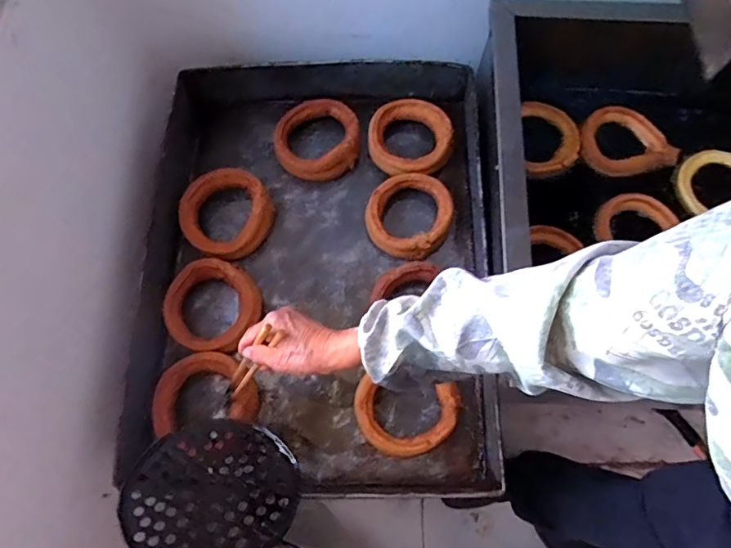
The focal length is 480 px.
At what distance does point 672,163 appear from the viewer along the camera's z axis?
0.949m

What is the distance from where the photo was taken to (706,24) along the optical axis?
1.295 ft

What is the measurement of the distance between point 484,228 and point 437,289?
1.270 ft

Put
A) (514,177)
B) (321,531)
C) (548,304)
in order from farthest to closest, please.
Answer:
(321,531)
(514,177)
(548,304)

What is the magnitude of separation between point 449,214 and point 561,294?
1.713 feet

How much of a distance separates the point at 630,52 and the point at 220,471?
99.1 centimetres

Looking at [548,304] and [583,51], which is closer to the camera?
[548,304]

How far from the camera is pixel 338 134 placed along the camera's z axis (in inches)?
39.85

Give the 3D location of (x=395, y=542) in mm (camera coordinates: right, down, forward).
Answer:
(80, 723, 1297)

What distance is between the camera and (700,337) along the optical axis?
0.291 meters

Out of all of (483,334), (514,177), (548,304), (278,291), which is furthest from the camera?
(278,291)

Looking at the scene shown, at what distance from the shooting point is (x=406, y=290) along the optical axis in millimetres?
872

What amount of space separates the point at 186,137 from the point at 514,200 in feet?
2.285

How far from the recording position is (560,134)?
0.956m

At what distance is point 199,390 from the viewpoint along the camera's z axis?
84.6cm

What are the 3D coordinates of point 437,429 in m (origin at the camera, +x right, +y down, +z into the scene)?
(0.119, 0.256, 0.792)

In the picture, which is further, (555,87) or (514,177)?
(555,87)

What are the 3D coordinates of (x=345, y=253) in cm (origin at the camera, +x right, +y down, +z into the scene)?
(-3.8, -4.0, 92.5)

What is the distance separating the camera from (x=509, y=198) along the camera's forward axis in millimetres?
723

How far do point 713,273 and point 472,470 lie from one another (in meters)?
0.631

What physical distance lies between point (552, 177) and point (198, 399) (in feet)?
2.551

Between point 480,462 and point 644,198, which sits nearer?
point 480,462

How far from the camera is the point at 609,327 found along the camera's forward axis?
0.336 m
